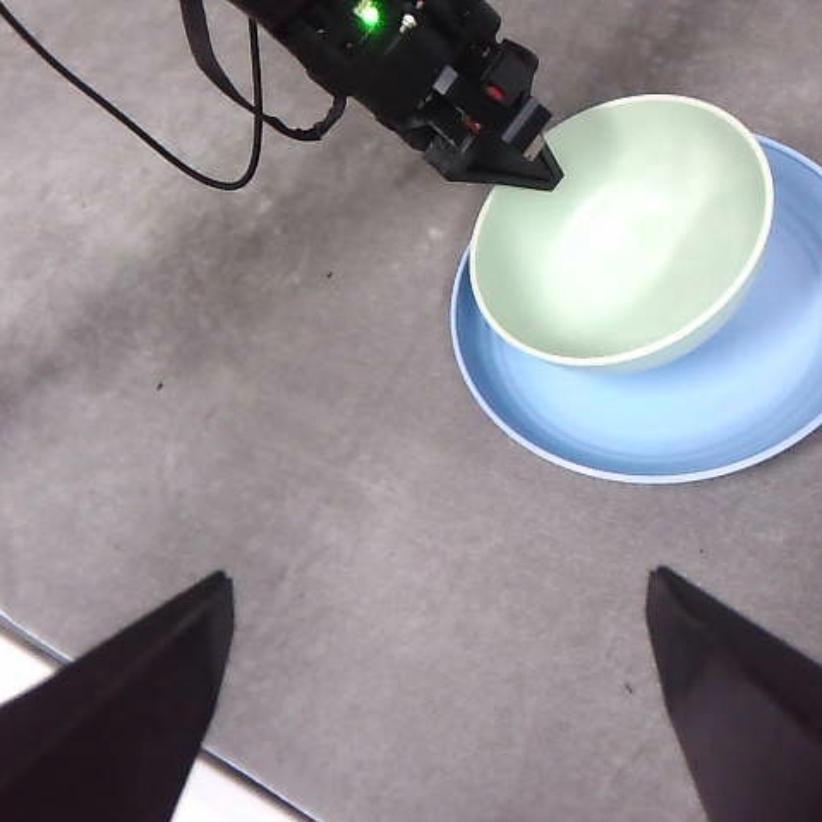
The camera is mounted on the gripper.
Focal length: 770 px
Which way should the blue plate at (721, 411) slide to reach the nearer side edge of the photo, left or right? Right
With col = 1 - int(2 * x / width), which index would the blue plate at (721, 411) get, column 0 or column 1? Column 0
